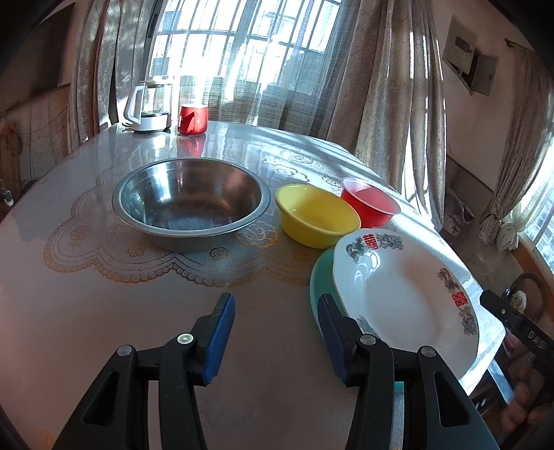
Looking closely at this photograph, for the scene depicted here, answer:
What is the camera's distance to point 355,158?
2.458 ft

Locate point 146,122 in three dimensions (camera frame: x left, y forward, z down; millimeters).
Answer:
(372, 459, -344)

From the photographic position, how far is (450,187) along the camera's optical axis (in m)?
1.578

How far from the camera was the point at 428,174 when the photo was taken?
1.063m

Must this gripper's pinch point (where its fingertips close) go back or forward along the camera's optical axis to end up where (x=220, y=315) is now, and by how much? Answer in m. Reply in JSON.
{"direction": "back", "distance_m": 0.037}

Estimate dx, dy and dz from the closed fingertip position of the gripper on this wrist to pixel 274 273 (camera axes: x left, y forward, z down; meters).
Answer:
(0.001, 0.087, -0.002)

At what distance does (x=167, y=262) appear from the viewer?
7.59 inches

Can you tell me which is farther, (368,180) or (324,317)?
(368,180)

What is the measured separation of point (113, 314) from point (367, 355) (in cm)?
18.6

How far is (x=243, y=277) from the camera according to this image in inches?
8.06

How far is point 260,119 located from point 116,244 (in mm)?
1012

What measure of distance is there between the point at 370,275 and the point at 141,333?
228mm

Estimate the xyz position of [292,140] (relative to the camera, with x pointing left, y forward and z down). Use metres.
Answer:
(-0.059, 0.696, -0.363)

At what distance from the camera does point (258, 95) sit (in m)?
0.857

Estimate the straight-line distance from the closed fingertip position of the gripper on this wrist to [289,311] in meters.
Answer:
0.065

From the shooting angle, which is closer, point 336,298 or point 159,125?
point 336,298

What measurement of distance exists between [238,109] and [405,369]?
114.2 centimetres

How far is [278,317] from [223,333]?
0.316 feet

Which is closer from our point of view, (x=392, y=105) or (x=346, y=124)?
(x=392, y=105)

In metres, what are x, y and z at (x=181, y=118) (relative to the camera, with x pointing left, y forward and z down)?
(0.264, 0.481, -0.347)

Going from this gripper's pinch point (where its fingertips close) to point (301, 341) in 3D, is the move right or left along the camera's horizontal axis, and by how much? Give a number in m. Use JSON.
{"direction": "right", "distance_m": 0.022}

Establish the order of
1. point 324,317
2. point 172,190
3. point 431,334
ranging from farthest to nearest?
point 172,190 > point 431,334 > point 324,317

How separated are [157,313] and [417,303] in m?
0.267

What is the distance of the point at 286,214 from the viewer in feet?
0.764

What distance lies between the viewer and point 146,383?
62mm

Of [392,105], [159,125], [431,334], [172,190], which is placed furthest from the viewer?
[392,105]

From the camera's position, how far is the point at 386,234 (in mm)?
244
